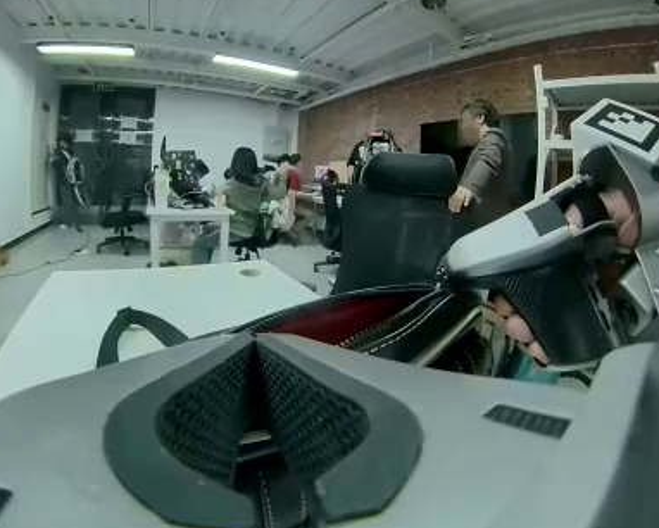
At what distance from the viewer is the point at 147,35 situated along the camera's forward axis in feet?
6.072

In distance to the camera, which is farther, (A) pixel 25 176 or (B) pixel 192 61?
(B) pixel 192 61

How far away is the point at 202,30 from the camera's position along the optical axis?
6.934 ft

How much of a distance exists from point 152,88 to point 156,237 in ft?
12.171

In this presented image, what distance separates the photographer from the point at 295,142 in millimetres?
4826

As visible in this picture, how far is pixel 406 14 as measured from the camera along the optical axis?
2.078 metres

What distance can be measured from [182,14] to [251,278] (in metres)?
3.240

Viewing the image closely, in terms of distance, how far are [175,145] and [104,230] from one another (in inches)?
75.14

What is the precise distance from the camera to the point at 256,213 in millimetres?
2126

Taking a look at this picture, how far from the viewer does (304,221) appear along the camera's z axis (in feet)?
14.123

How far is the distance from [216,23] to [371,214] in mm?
3074

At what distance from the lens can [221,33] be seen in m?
2.275

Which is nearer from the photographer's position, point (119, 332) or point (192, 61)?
point (119, 332)

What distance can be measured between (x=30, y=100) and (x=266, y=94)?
156.62 inches

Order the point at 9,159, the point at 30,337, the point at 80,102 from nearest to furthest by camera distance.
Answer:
the point at 30,337 → the point at 9,159 → the point at 80,102

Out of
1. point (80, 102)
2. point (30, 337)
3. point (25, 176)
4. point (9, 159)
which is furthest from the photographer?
point (80, 102)

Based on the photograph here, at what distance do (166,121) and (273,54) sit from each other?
2174mm

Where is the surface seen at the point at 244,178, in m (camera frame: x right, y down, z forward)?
(-0.675, -0.690, 1.955)

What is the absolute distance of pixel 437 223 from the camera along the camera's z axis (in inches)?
38.04

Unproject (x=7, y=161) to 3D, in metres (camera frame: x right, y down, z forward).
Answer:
(-3.590, -0.996, 1.343)

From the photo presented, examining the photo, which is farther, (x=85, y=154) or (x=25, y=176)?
(x=85, y=154)

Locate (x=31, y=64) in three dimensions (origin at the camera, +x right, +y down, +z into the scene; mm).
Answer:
(-3693, -2466, 1249)

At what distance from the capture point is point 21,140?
4.987ft
